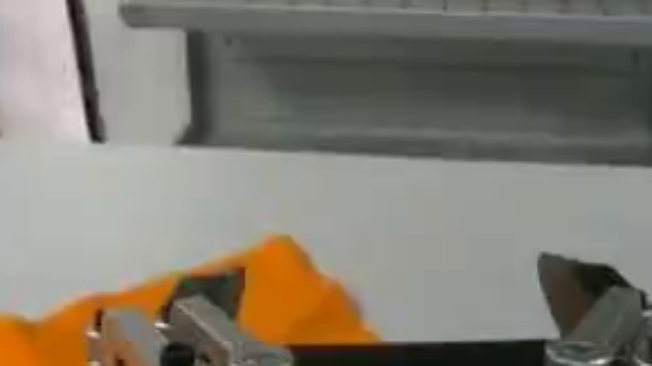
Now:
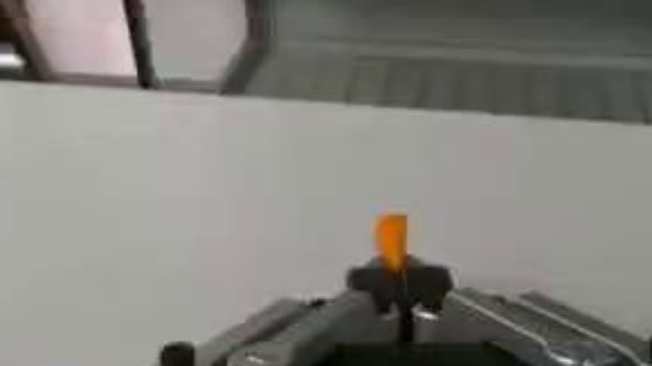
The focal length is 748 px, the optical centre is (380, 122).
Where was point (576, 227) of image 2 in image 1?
[395, 215]
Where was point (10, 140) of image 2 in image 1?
[6, 171]
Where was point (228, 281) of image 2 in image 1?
[162, 248]
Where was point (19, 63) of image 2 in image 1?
out of view
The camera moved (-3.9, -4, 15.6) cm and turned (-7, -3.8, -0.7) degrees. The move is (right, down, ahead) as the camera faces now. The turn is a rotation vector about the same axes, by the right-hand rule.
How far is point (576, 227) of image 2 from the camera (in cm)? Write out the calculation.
In image 1: (395, 215)
Lens distortion: small
Without the rotation = (395, 215) rotated by (7, 3.8, 0.7) degrees = (444, 124)
Shift in x = 444 - 576 = -132 px
Pixels from centre = 444 - 380 = 64 px
Depth = (focal length * move right - pixels from centre * move ahead) / shift = (748 * (-3.9) - 64 * 15.6) / (-132) = (-2917.2 - 998.4) / (-132) = -3915.6 / (-132) = 29.7 cm
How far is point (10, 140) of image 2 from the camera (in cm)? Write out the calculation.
In image 1: (6, 171)
Lens distortion: small
Without the rotation = (6, 171) rotated by (7, 3.8, 0.7) degrees = (66, 75)
Shift in y = 75 - 140 = -65 px
Pixels from centre = 75 - 122 = -47 px
Depth = (focal length * move down - pixels from centre * move ahead) / shift = (748 * (-4) - (-47) * 15.6) / (-65) = (-2992 - (-733.2)) / (-65) = -2258.8 / (-65) = 34.8 cm
